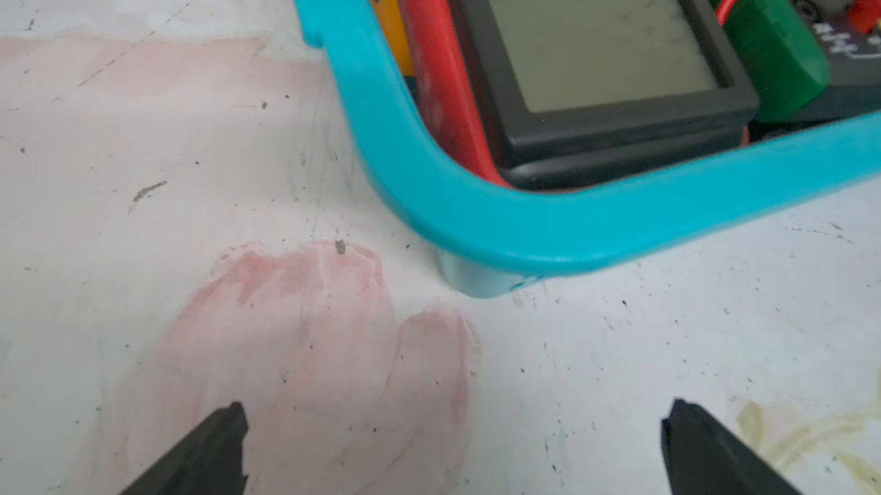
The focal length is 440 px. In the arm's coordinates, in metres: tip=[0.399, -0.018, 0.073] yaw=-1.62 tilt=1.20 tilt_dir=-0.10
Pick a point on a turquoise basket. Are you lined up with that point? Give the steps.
Turquoise basket: at (518, 221)
Where the gripper would land if lowered vertically: (438, 484)
Gap right in the picture ≈ 0.004 m
Gap up in the picture ≈ 0.017 m
Picture right, in the arm's axes = (cos(yaw), sin(yaw)) = (cos(-1.62), sin(-1.62)) = (-0.049, -0.999)
Picture up, in the arm's axes = (-sin(yaw), cos(yaw)) = (0.999, -0.049)
Move = gap right × picture right + gap up × picture up = 0.004 × (-0.049, -0.999) + 0.017 × (0.999, -0.049) = (0.017, -0.005) m
New position = tip + move = (0.399, -0.018) + (0.017, -0.005) = (0.416, -0.023) m
Distance to move = √(0.017² + (-0.005)²) = 0.018 m
Lined up (within 0.02 m)? 0.018 < 0.02, so yes
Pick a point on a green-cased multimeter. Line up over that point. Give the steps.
Green-cased multimeter: at (785, 68)
Where the gripper would land if lowered vertically: (438, 484)
Gap right in the picture ≈ 0.086 m
Gap up in the picture ≈ 0.077 m
Picture right, in the arm's axes = (cos(yaw), sin(yaw)) = (cos(-1.62), sin(-1.62)) = (-0.049, -0.999)
Picture up, in the arm's axes = (-sin(yaw), cos(yaw)) = (0.999, -0.049)
Move = gap right × picture right + gap up × picture up = 0.086 × (-0.049, -0.999) + 0.077 × (0.999, -0.049) = (0.073, -0.090) m
New position = tip + move = (0.399, -0.018) + (0.073, -0.090) = (0.472, -0.108) m
Distance to move = √(0.073² + (-0.090)²) = 0.116 m
Lined up before moving (within 0.02 m)? 0.116 ≥ 0.02, so no
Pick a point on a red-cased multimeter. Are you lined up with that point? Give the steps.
Red-cased multimeter: at (585, 37)
Where the gripper would land if lowered vertically: (438, 484)
Gap right in the picture ≈ 0.027 m
Gap up in the picture ≈ 0.070 m
Picture right, in the arm's axes = (cos(yaw), sin(yaw)) = (cos(-1.62), sin(-1.62)) = (-0.049, -0.999)
Picture up, in the arm's axes = (-sin(yaw), cos(yaw)) = (0.999, -0.049)
Move = gap right × picture right + gap up × picture up = 0.027 × (-0.049, -0.999) + 0.070 × (0.999, -0.049) = (0.069, -0.030) m
New position = tip + move = (0.399, -0.018) + (0.069, -0.030) = (0.468, -0.048) m
Distance to move = √(0.069² + (-0.030)²) = 0.075 m
Lined up (within 0.02 m)? 0.075 ≥ 0.02, so no
